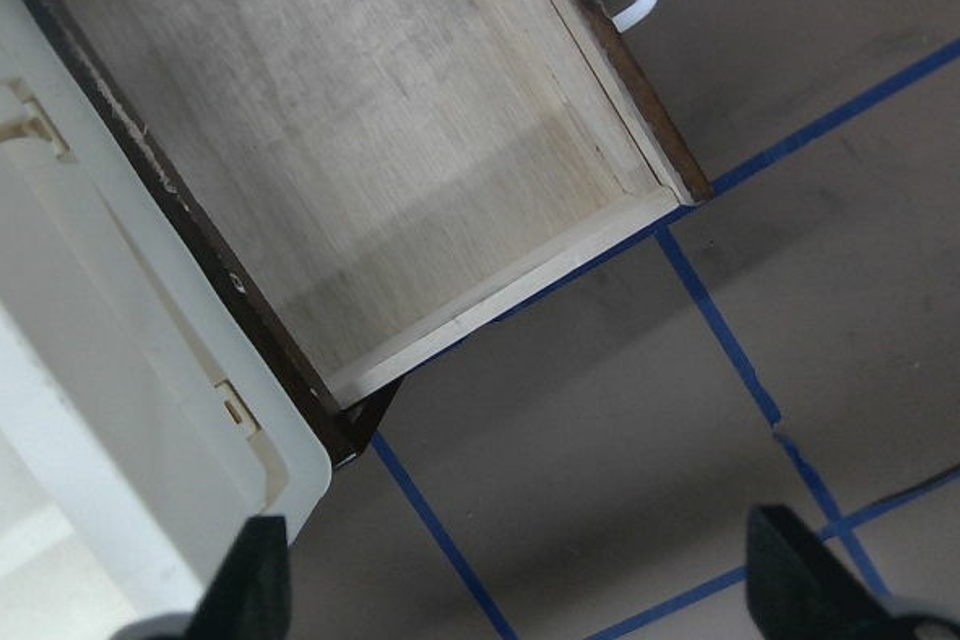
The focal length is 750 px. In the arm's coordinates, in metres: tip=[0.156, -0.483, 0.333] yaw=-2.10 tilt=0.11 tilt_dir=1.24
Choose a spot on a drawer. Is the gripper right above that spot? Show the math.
Drawer: at (358, 70)
Where the gripper would land: (533, 275)
Error right in the picture ≈ -0.083 m
Error up in the picture ≈ 0.122 m
Picture right, in the arm's axes = (cos(yaw), sin(yaw)) = (cos(-2.10), sin(-2.10)) = (-0.505, -0.863)
Picture up, in the arm's axes = (-sin(yaw), cos(yaw)) = (0.863, -0.505)
Move = error right × picture right + error up × picture up = -0.083 × (-0.505, -0.863) + 0.122 × (0.863, -0.505) = (0.147, 0.010) m
Target = tip + move = (0.156, -0.483) + (0.147, 0.010) = (0.303, -0.473) m
Distance to move = √(0.147² + 0.010²) = 0.147 m
Lined up (within 0.02 m)? 0.147 ≥ 0.02, so no
